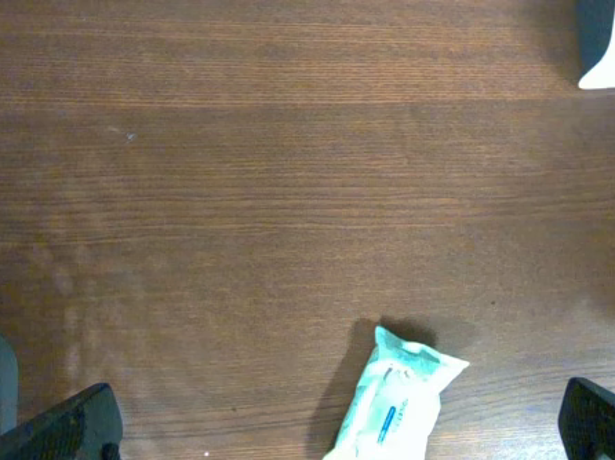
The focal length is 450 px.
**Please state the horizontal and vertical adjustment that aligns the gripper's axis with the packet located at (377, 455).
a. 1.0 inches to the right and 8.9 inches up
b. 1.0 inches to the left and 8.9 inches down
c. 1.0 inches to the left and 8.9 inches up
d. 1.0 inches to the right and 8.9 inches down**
d

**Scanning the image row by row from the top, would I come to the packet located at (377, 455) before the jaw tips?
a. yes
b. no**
b

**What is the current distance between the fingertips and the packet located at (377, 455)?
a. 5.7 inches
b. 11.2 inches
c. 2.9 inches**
b

